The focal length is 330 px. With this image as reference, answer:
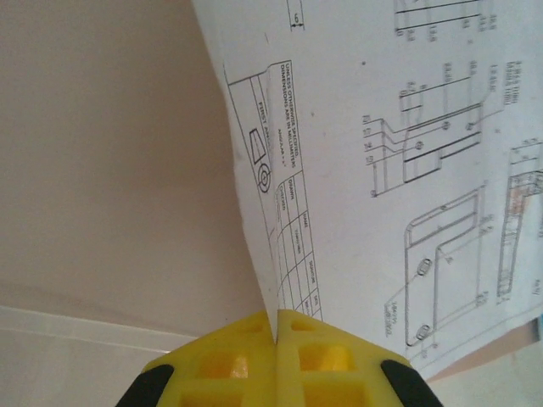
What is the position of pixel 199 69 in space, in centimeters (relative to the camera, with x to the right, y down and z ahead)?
(-2.4, -4.5, 11.2)

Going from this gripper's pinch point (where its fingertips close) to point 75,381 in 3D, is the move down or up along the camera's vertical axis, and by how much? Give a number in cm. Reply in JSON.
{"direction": "down", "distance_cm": 4.1}

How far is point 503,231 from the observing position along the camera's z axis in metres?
0.168

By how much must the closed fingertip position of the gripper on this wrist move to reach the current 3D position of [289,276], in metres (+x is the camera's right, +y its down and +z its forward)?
(0.005, -0.008, 0.029)

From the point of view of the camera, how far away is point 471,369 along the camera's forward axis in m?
0.229

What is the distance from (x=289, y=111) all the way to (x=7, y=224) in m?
0.102

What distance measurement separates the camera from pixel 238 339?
74 millimetres

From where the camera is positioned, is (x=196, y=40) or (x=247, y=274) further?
(x=247, y=274)

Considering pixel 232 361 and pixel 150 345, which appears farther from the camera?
pixel 150 345

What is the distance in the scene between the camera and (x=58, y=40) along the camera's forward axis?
0.098 metres

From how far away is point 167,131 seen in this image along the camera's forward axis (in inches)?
4.57

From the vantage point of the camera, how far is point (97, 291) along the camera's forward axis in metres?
0.129

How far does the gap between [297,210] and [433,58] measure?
3.04 inches

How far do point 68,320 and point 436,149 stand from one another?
163 millimetres

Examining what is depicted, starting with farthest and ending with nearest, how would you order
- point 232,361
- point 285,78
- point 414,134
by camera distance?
point 414,134, point 285,78, point 232,361

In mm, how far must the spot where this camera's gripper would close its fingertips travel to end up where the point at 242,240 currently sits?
52

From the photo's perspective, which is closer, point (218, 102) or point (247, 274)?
point (218, 102)

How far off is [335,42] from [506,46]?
0.080m

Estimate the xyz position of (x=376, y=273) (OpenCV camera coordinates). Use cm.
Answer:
(4.5, 3.0, 14.3)

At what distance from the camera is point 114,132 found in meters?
0.111

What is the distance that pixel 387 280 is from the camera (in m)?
0.147

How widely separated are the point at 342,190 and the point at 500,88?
84mm

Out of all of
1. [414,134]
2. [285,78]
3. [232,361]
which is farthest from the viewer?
[414,134]

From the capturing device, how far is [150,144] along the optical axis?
0.381 feet

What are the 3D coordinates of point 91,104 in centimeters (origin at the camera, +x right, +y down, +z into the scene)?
(-5.8, -3.2, 10.6)

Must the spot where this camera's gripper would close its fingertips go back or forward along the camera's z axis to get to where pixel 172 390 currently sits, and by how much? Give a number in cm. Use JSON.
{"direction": "back", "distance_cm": 3.7}

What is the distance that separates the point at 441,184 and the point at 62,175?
14.7 centimetres
